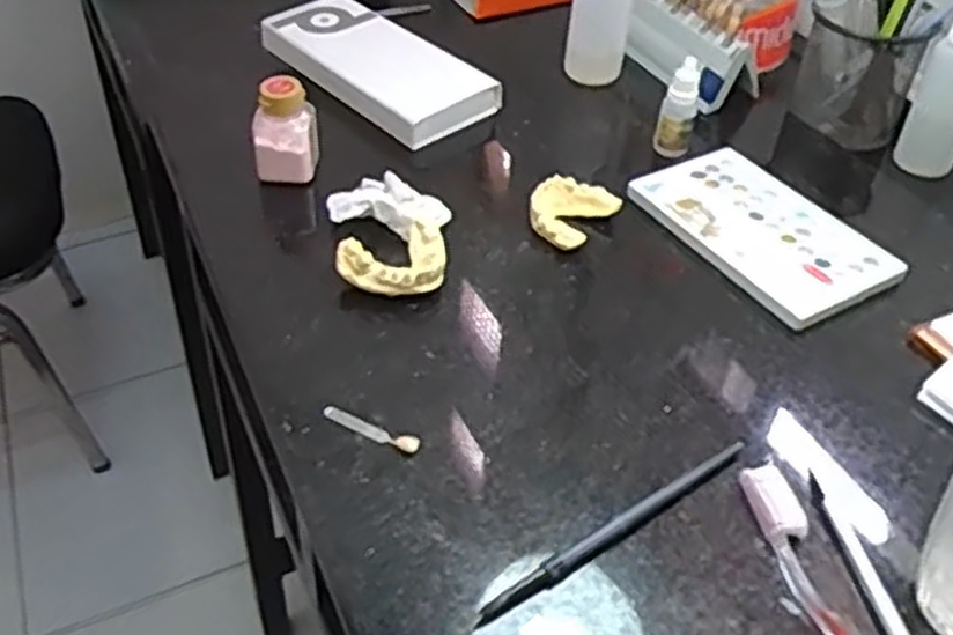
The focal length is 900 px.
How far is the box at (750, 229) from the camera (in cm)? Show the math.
Edge pixels: (626, 189), (908, 268)
Actual size across the view ≈ 19.5 cm
Size in the image = √((908 − 626)² + (268 − 189)²) = 293 px
Distance from the camera = focal length × actual size / size in the image = 900 × 19.5 / 293 = 59.9 cm
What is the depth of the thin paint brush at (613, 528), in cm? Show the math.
Edge pixels: (476, 622), (744, 444)
Actual size across the view ≈ 15.4 cm
Size in the image = √((744 − 476)² + (622 − 444)²) = 322 px
Distance from the camera = focal length × actual size / size in the image = 900 × 15.4 / 322 = 43.0 cm
